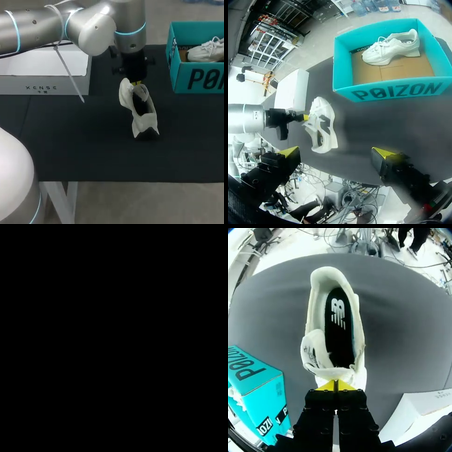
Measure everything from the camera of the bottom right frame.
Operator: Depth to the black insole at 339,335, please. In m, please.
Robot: I'd estimate 0.180 m.
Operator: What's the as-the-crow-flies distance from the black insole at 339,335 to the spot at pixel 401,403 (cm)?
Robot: It's about 25.8 cm.
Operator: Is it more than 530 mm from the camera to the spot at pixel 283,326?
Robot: nope
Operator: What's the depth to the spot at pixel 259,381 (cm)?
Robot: Maybe 15.9 cm.
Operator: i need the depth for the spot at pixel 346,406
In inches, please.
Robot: Somewhere near 2.4 in.
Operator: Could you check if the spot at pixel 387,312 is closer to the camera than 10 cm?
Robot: nope
